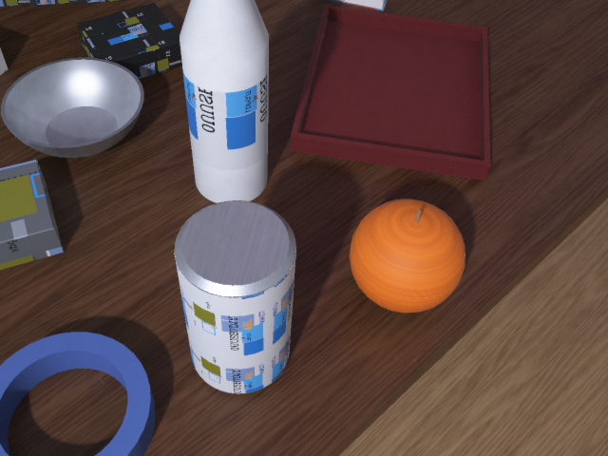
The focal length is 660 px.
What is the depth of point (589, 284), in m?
1.296
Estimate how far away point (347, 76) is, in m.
0.643
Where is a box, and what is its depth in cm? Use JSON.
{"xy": [133, 40], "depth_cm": 62.1}
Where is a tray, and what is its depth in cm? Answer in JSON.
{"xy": [397, 93], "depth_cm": 63.1}
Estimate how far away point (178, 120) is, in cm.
59.6
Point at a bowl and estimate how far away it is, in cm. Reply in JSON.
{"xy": [73, 106], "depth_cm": 59.3}
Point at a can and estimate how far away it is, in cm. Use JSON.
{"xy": [237, 293], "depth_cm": 34.0}
